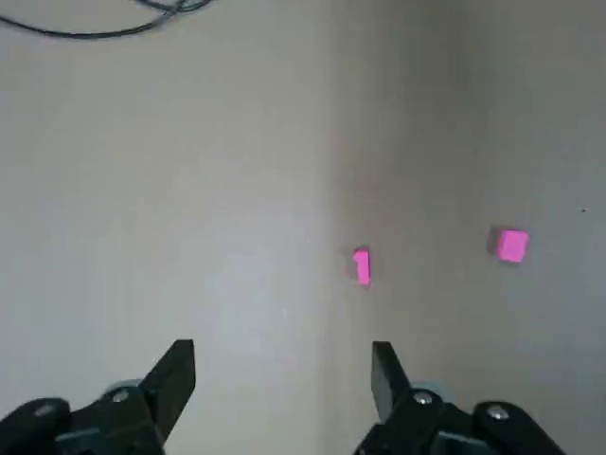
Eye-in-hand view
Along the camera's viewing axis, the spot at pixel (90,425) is 9cm out.
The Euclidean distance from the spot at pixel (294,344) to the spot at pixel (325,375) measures 5cm.
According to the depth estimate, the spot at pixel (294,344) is 44cm from the camera.
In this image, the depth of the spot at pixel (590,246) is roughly 40cm.
